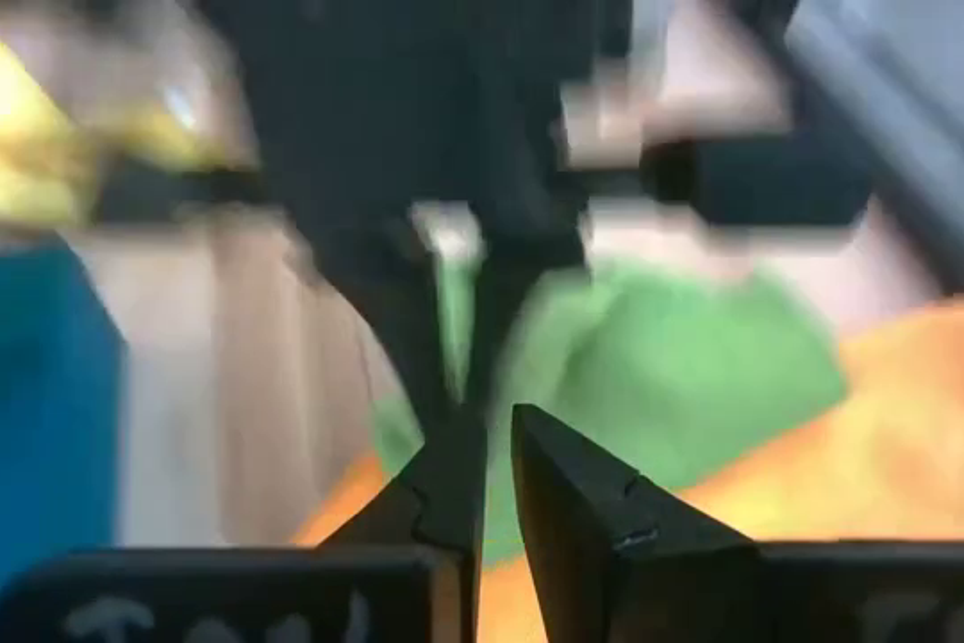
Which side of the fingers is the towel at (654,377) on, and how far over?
right 9 centimetres

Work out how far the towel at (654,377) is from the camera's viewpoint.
27 centimetres

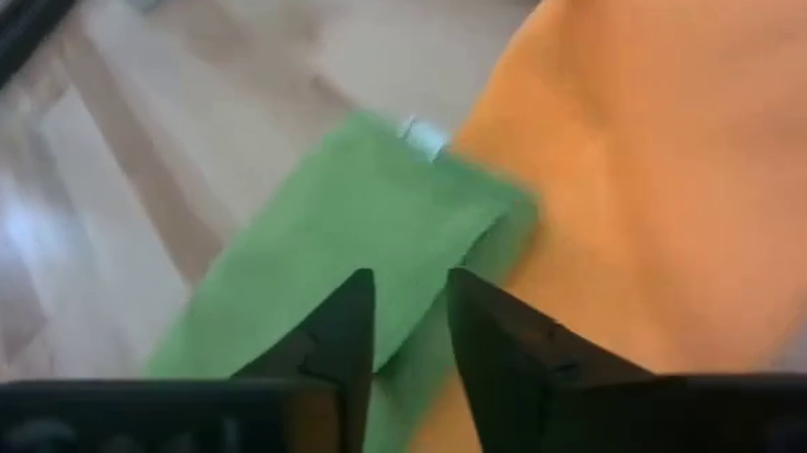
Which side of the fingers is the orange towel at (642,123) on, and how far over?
right 8 centimetres

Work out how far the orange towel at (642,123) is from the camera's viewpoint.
15 centimetres

